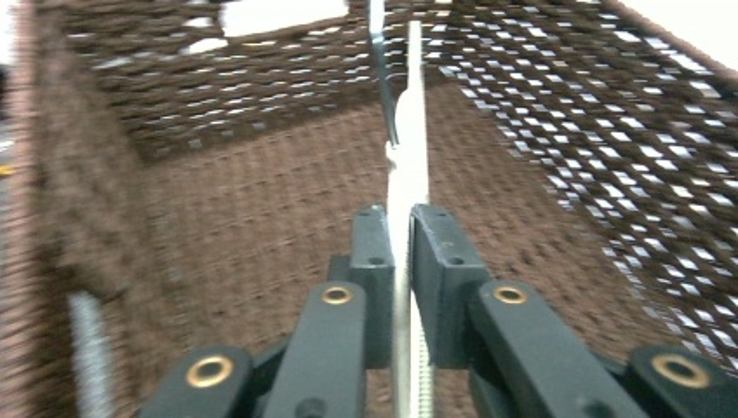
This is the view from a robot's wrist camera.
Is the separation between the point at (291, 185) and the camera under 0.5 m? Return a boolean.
True
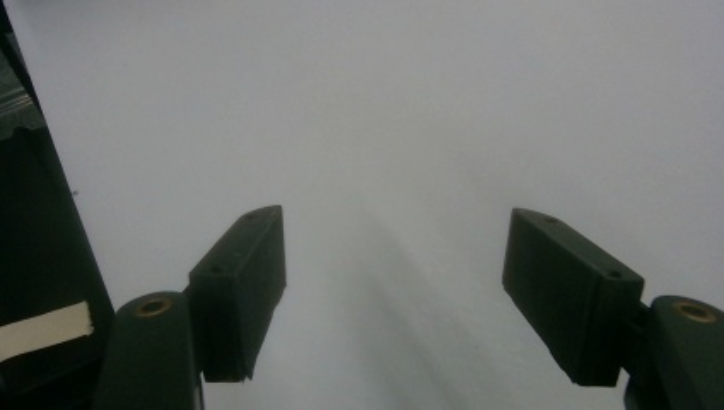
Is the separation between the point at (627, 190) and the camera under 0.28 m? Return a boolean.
True
